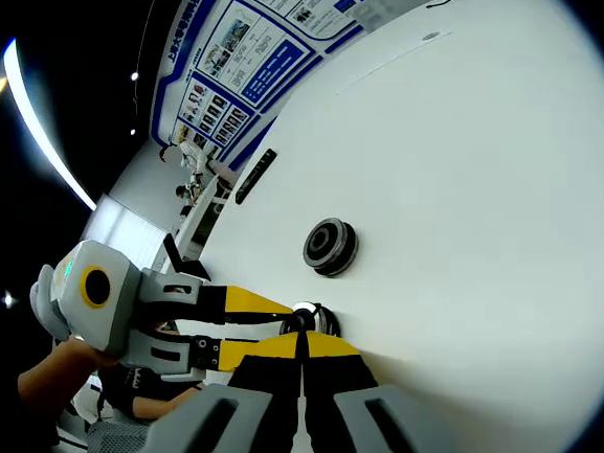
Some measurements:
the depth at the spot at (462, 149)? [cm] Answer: It's 12.2 cm away.
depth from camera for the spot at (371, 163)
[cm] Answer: That's 20.1 cm.
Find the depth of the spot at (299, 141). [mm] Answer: Estimated at 425 mm.
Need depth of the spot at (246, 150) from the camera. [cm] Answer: Close to 326.3 cm.
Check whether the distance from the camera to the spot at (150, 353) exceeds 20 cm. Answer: No.
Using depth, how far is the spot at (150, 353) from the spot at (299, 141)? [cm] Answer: Straight line: 42.2 cm.
